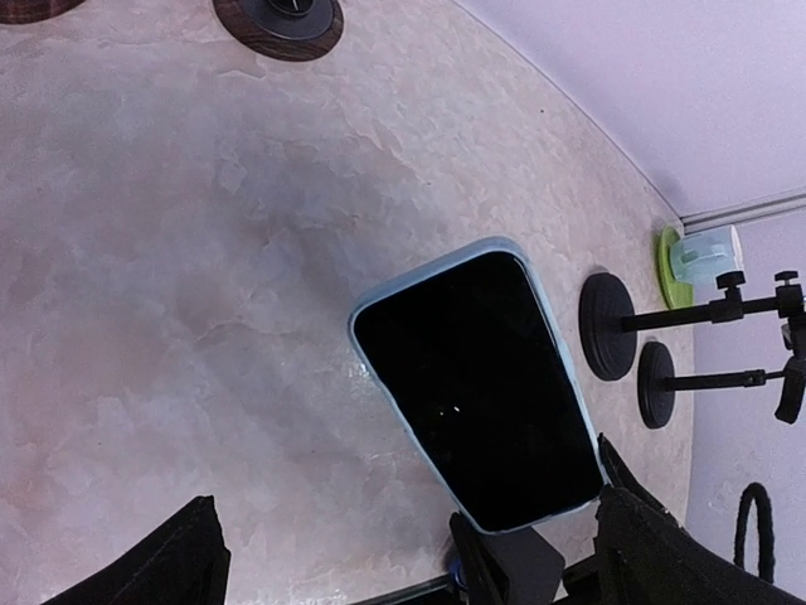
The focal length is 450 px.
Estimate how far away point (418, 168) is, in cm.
29.7
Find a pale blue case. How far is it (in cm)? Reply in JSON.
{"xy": [491, 245], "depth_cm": 15.4}
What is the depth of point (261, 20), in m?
0.222
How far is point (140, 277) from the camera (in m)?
0.179
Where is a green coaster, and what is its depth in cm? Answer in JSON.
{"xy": [678, 293], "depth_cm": 61.0}
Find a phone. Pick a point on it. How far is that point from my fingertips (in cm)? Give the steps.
Where the fingertips would meet: at (409, 523), depth ≈ 9.4 cm
Phone: at (462, 347), depth ≈ 16.9 cm
Ahead = object depth − fingertip depth = 16.9 − 9.4 = 7.5 cm
Right of the fingertips ≈ 2.1 cm
Down from the fingertips ≈ -3.4 cm
Straight-line distance = √(ahead² + right² + down²) = √(7.5² + 2.1² + (-3.4)²) = 8.5 cm
